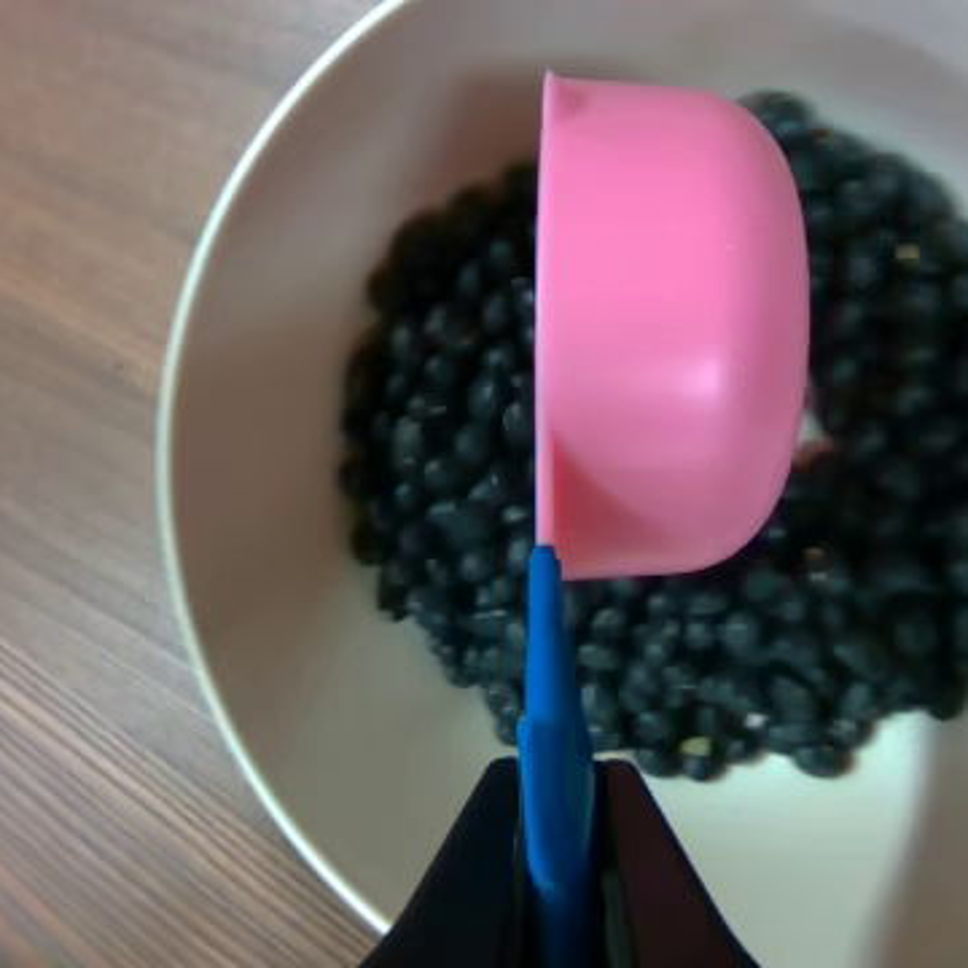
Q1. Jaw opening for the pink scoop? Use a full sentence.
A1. The span of the pink scoop from edge to edge is 3.7 centimetres.

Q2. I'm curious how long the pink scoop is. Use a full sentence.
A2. The longest measurement of the pink scoop is around 6.9 centimetres.

